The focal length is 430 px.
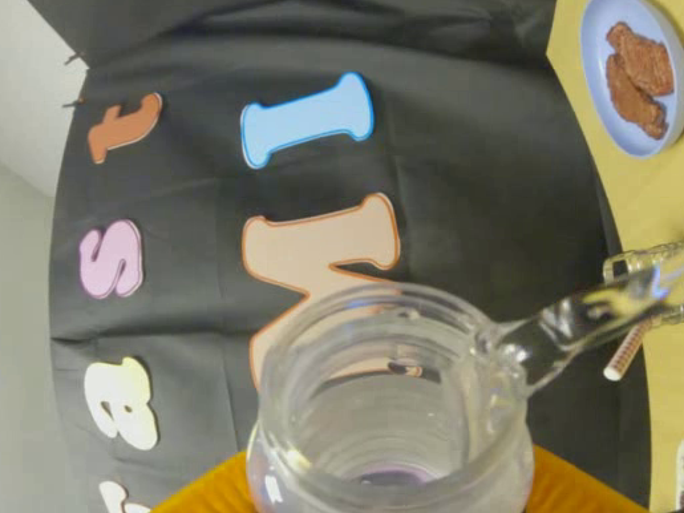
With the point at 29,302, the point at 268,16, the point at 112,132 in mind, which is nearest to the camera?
the point at 268,16

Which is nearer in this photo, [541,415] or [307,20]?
[541,415]

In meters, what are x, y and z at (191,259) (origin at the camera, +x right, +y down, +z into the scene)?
(-0.342, 0.007, 0.952)

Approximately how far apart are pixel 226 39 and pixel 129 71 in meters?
0.497

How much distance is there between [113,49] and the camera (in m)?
1.367

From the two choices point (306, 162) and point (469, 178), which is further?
point (306, 162)

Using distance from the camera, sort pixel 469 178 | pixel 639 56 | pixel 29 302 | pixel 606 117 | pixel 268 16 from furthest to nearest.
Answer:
pixel 29 302 → pixel 268 16 → pixel 469 178 → pixel 606 117 → pixel 639 56

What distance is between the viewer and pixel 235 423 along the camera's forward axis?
80.0cm

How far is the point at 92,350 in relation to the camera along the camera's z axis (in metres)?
0.996

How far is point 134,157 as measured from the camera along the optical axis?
1.158 m

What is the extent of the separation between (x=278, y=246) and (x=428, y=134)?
0.394 meters

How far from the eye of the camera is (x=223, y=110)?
1.073 m

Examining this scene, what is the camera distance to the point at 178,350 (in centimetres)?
89.2

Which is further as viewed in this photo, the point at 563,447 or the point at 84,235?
the point at 84,235

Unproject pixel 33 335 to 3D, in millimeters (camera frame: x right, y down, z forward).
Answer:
(-2044, 562, 2285)

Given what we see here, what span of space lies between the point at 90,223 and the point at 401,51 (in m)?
1.004

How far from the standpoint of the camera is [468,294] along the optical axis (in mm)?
717

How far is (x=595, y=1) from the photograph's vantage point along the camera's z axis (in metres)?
0.352

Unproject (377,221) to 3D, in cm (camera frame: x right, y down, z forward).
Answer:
(6.6, -7.6, 81.3)

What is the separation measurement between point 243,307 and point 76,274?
2.077 feet

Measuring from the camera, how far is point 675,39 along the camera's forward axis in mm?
248

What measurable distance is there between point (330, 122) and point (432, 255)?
0.418 metres

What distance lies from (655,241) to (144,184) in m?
1.161
